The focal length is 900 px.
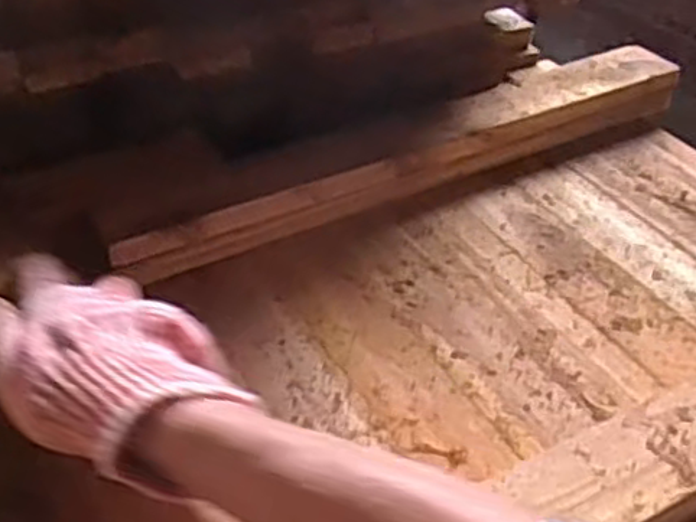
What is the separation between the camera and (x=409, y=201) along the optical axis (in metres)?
0.649

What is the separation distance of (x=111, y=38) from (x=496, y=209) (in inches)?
11.67

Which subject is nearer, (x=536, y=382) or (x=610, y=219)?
(x=536, y=382)

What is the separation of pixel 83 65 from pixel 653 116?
46.0 centimetres

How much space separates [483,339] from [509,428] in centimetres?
6.9

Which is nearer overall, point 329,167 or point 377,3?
point 329,167

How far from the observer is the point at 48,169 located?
62.9 centimetres

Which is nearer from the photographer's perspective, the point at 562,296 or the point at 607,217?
the point at 562,296

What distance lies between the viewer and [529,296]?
57.7 cm

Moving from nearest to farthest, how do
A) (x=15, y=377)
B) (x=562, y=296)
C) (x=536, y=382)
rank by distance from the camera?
(x=15, y=377), (x=536, y=382), (x=562, y=296)

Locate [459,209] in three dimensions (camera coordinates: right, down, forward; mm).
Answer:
(80, -37, 646)

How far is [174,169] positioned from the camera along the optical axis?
615 millimetres

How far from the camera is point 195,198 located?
0.590 m

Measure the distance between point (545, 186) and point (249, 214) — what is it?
0.229 metres

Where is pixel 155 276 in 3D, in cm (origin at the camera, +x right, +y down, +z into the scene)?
(-12.1, 0.9, 56.3)

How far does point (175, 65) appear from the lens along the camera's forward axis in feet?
2.104

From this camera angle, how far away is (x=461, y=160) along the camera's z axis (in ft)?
2.188

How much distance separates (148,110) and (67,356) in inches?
12.60

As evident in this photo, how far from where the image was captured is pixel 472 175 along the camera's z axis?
68.2 centimetres

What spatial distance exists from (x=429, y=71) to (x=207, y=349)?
0.414m

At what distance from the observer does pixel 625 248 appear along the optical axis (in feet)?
2.020

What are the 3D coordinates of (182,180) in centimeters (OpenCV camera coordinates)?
(-11.2, -5.4, 60.5)

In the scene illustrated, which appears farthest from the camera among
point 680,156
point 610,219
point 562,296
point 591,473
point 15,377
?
point 680,156
